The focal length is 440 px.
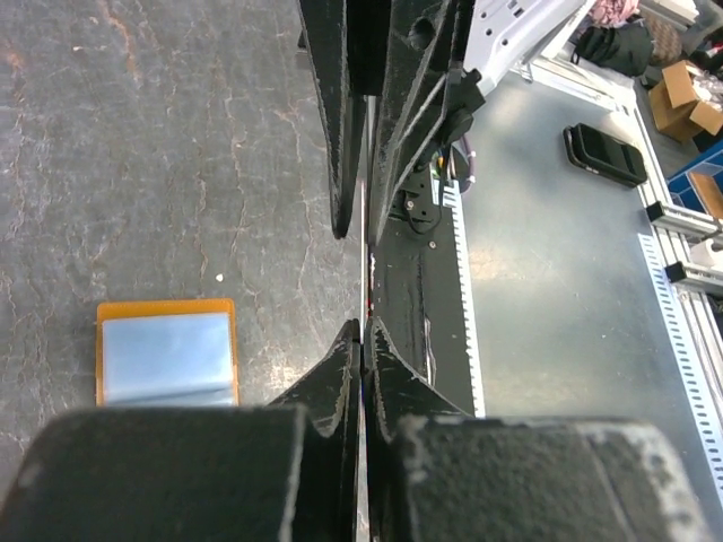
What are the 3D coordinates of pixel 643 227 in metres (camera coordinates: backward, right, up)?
(-0.721, 0.452, 0.074)

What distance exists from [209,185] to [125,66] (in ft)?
0.540

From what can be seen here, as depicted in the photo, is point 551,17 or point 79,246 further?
point 551,17

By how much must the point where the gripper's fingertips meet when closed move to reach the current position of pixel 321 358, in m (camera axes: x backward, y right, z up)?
(-0.272, -0.043, -0.062)

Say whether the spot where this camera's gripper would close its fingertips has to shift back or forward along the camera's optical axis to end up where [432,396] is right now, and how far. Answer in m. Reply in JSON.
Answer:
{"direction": "back", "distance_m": 0.067}

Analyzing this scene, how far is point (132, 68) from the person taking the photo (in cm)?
46.8

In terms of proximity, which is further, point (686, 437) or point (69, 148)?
point (686, 437)

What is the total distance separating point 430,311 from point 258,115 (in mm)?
298

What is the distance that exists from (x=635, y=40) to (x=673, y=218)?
42.0cm

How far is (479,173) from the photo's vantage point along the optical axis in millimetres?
615

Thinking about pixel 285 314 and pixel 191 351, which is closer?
pixel 191 351

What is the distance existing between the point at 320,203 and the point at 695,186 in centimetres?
241.5

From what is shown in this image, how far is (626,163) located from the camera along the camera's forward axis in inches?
29.09

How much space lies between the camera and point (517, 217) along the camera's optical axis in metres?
0.609

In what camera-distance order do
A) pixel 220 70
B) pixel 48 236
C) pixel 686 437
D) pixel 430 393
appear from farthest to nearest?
pixel 686 437
pixel 220 70
pixel 48 236
pixel 430 393

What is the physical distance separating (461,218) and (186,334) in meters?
0.358

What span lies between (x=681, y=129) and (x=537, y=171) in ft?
8.731

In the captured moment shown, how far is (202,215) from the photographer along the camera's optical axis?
1.419 feet

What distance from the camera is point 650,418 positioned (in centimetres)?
55.2

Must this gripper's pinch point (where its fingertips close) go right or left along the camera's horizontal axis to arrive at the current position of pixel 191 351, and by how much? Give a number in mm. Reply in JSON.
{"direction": "left", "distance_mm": 142}

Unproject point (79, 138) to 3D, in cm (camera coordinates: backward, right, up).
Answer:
(-41.5, -27.3, 12.7)

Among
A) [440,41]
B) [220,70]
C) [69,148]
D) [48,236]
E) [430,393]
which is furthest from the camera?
[220,70]

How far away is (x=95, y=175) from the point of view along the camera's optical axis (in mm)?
406

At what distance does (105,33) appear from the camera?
1.551ft

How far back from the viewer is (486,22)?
1.393 feet

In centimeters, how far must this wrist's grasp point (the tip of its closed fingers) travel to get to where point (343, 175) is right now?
6.3

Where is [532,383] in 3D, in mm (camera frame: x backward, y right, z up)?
(-503, 188, -127)
